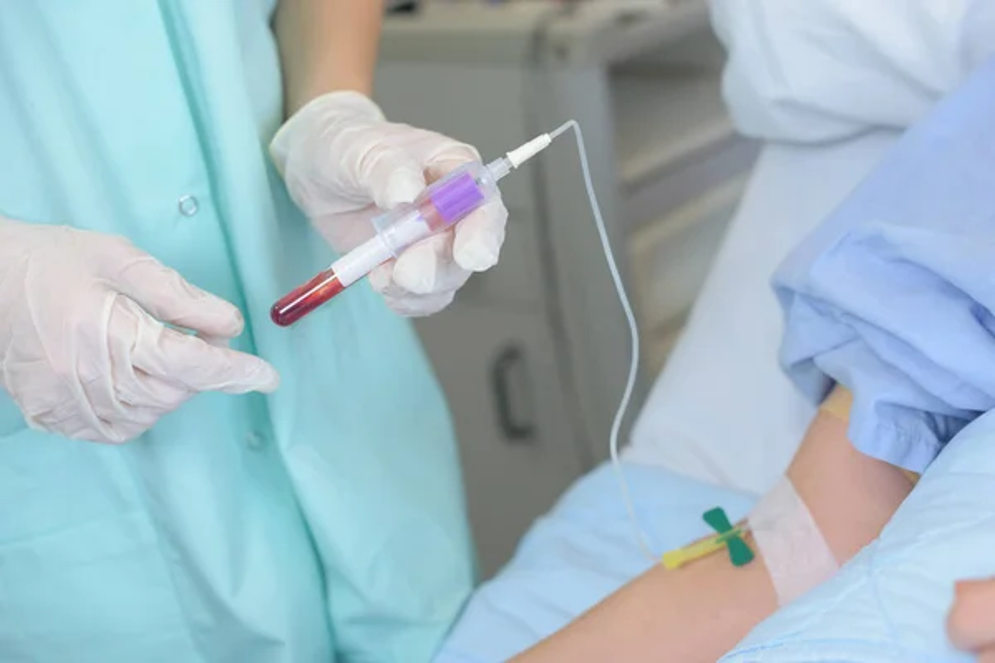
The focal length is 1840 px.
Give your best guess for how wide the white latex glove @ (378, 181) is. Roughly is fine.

Roughly 87 mm.

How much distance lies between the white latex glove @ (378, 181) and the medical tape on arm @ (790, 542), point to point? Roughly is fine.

Roughly 314 mm.

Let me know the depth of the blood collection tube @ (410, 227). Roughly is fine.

Roughly 978 mm.

